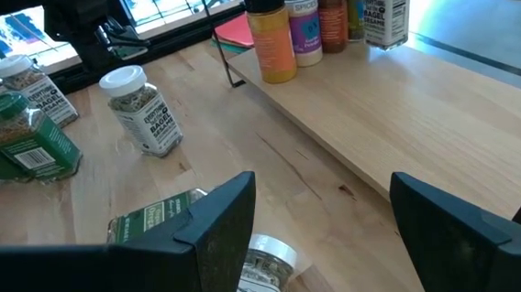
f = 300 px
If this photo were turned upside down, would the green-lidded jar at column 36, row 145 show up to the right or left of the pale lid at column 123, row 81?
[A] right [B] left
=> A
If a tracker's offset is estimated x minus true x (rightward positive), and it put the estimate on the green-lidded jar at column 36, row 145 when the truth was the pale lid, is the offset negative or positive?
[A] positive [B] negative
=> B
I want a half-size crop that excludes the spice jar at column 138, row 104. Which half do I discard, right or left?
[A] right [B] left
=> B
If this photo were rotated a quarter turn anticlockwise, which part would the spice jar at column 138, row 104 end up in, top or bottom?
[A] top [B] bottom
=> B
